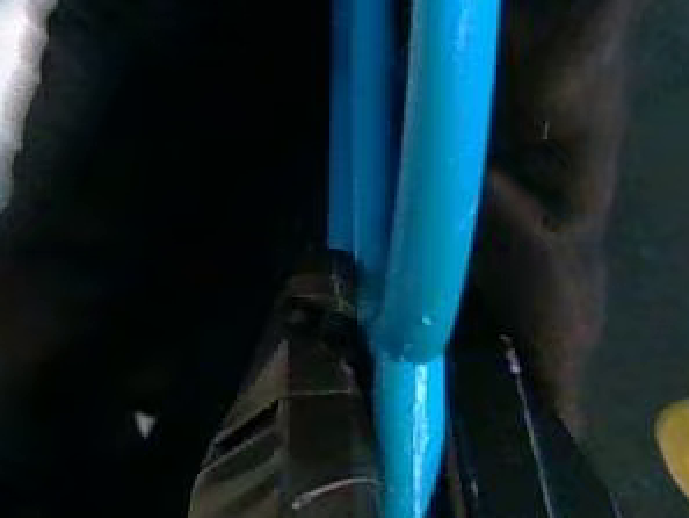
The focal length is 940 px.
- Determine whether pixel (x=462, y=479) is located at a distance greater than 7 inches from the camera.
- nope
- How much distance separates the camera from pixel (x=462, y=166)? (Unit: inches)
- about 2.5 inches
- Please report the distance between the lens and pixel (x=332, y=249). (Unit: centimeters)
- about 8.7 centimeters
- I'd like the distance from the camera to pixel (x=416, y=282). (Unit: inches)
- about 2.6 inches
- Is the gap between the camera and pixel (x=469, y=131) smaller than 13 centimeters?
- yep
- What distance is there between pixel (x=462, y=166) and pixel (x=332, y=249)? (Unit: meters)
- about 0.025 meters
